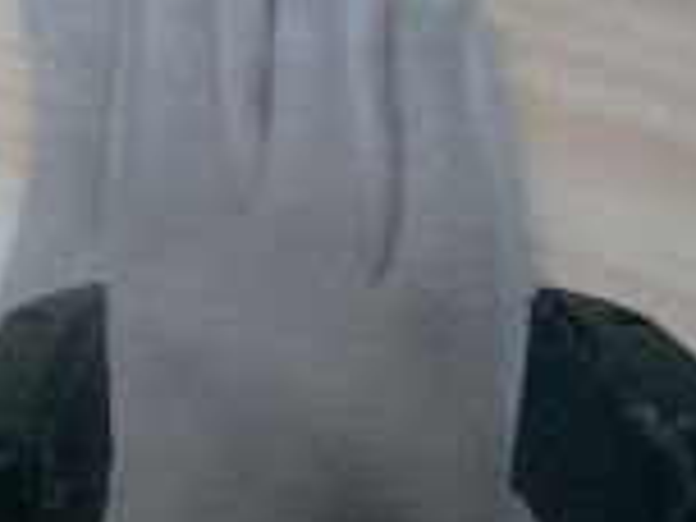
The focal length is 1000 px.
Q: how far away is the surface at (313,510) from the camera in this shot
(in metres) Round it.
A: 0.13 m from the camera.
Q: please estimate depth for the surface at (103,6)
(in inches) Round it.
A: Its depth is about 7 in.
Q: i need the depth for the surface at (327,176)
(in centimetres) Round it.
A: Close to 16 cm.
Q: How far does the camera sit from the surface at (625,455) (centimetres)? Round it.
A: The surface at (625,455) sits about 8 cm away.
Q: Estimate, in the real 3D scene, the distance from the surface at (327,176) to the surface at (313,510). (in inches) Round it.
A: roughly 2 in
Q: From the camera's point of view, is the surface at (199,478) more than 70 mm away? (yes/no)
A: yes
